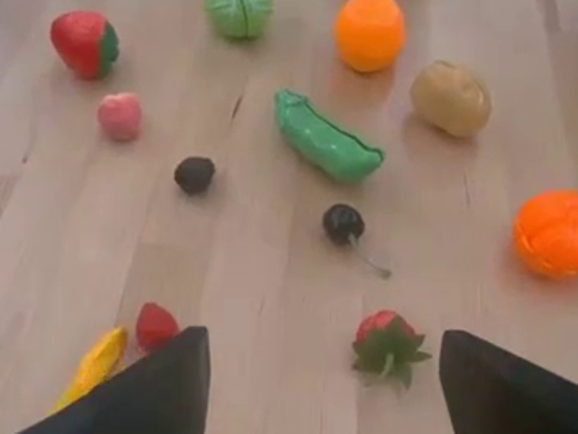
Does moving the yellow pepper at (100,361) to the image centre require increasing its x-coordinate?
yes
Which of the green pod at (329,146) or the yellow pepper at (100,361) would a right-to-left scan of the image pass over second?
the yellow pepper
